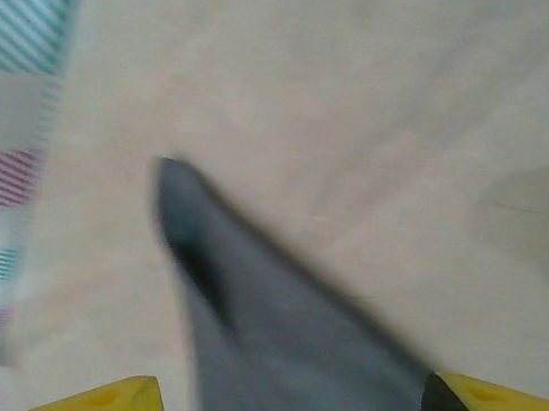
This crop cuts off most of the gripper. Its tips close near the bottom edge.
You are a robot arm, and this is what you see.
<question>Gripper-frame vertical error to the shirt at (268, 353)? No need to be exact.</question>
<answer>down 7 cm</answer>
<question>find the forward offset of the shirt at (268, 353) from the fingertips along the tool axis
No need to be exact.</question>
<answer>9 cm</answer>
